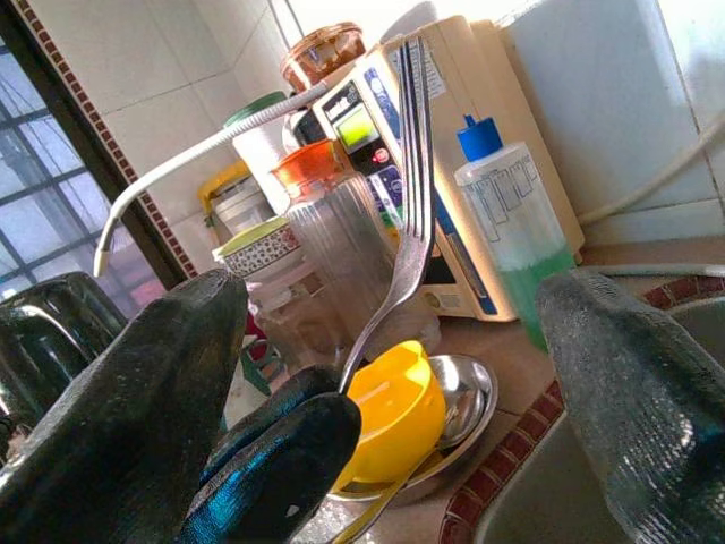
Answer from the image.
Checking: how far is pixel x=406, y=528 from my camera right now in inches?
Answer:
11.3 inches.
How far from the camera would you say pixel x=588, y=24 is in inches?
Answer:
16.0 inches.
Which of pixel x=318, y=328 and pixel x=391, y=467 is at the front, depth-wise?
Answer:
Pixel x=391, y=467.
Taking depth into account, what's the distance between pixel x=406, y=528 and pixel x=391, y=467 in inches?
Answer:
1.5 inches.
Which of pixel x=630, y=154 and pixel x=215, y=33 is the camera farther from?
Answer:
Pixel x=215, y=33.
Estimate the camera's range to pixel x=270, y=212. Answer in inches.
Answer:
34.6 inches.
